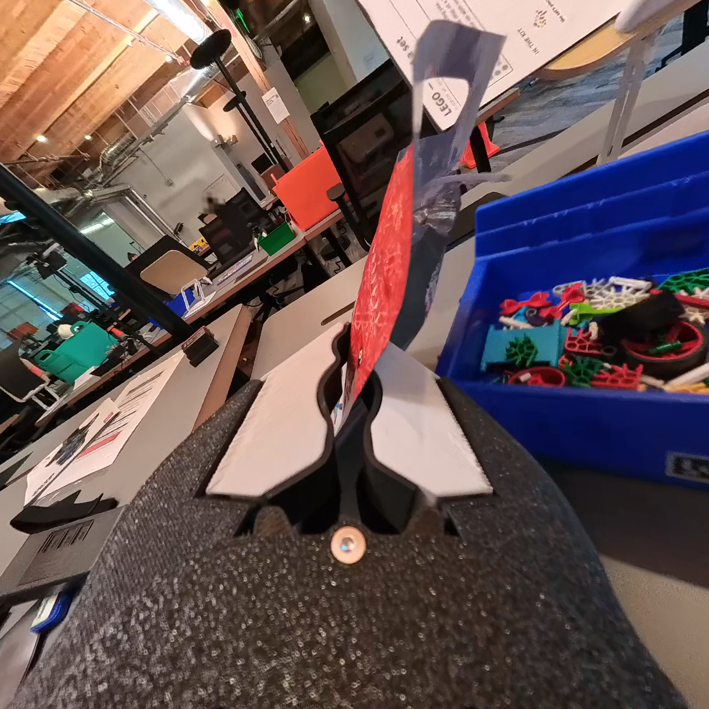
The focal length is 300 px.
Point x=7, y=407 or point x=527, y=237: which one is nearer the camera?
Point x=527, y=237
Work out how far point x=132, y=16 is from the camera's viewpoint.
147.3 in
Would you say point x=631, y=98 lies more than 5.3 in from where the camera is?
Yes
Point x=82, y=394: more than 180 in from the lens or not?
No
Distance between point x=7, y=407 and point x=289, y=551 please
189.4 in
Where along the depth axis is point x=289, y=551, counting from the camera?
2.0 in
